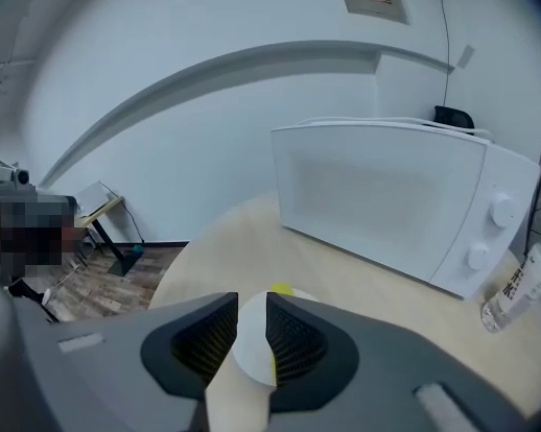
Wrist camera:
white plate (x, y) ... [252, 349]
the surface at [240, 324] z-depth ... 218 millimetres
